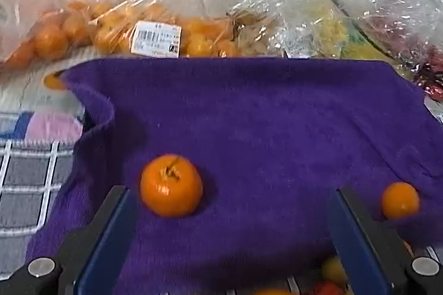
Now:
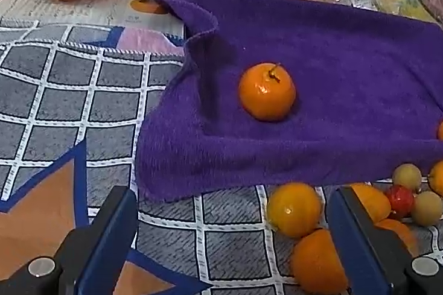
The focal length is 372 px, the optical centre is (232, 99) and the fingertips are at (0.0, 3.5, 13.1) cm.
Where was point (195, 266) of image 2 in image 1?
out of view
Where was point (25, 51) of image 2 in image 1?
out of view
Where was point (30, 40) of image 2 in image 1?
out of view
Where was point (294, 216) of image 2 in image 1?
out of view
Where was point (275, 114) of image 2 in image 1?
[181, 212]
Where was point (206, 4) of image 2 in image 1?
[110, 83]
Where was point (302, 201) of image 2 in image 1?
out of view
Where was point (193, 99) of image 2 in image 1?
[82, 210]
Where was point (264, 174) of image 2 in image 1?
[169, 281]
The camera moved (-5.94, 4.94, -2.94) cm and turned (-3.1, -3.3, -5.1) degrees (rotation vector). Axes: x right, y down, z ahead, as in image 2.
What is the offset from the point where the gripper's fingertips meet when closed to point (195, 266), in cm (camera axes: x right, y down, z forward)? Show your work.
Same point in image 1: out of view, so can't triangulate
Depth ≈ 19.2 cm
Right of the camera ≈ -2.1 cm
Down from the camera ≈ 9.4 cm
From the fingertips = (right, down, depth) - fingertips = (-2.1, 9.4, 19.2) - (0.0, 3.5, 13.1) = (-2.1, 5.9, 6.1) cm
Would the fingertips close on that exact spot? no
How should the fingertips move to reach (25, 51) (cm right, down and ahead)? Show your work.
Same point in image 1: out of view, so can't triangulate
Depth ≈ 28.0 cm
Right of the camera ≈ -17.7 cm
Down from the camera ≈ -4.1 cm
From the fingertips = (right, down, depth) - fingertips = (-17.7, -4.1, 28.0) - (0.0, 3.5, 13.1) = (-17.7, -7.6, 14.9) cm
Would the fingertips close on that exact spot? no
